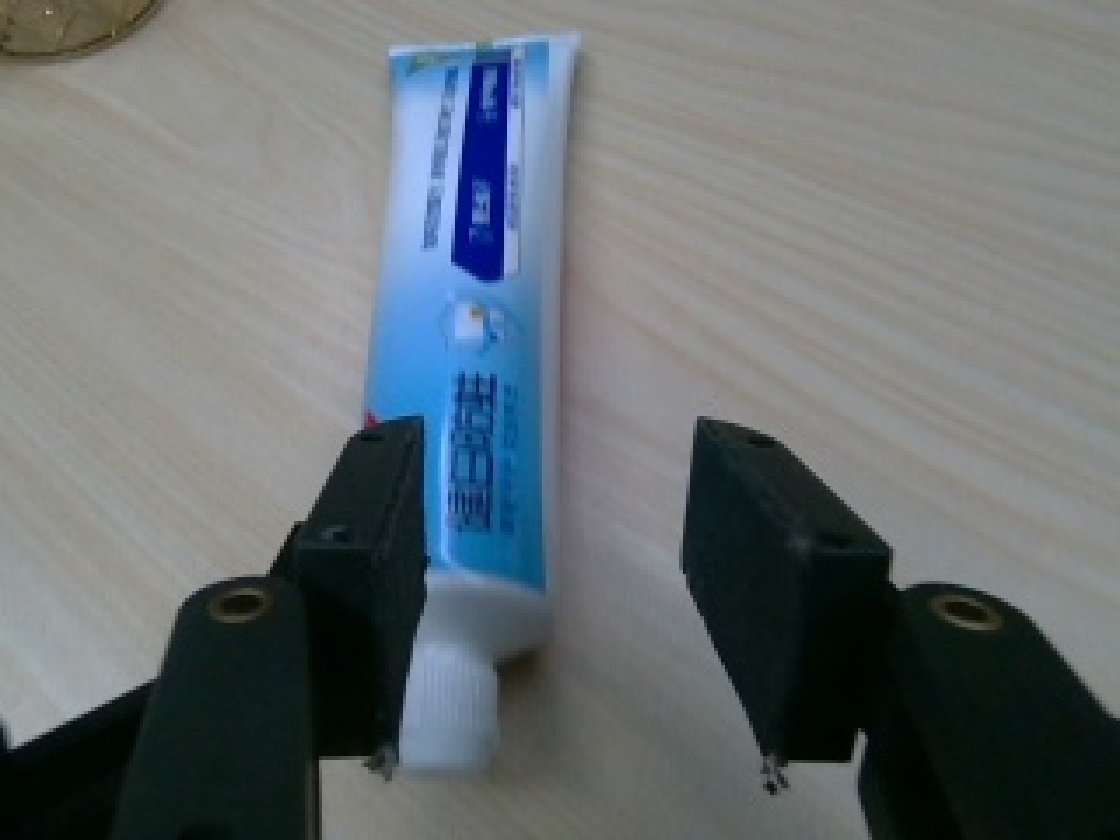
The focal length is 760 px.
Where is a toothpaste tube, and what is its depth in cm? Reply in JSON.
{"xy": [463, 330], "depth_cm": 16.2}
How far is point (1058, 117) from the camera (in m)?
0.207
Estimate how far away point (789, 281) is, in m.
0.185
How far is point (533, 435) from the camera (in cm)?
15.5
